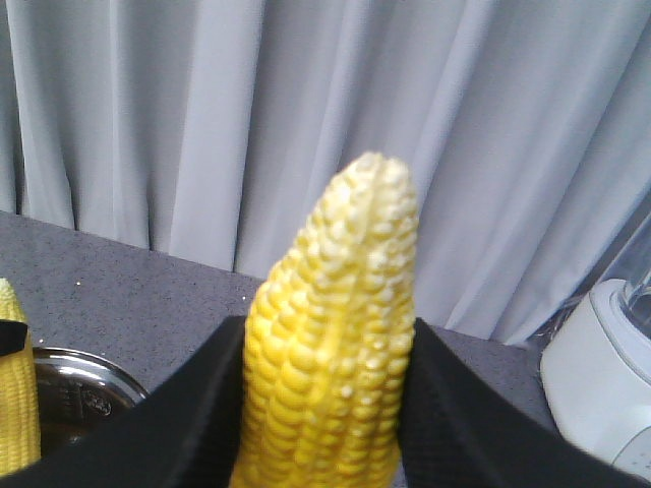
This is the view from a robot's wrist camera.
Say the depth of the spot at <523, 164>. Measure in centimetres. 63.6 cm
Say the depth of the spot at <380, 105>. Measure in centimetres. 62.4 cm
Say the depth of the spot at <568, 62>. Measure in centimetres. 56.7 cm
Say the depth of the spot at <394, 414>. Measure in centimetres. 10.2 cm
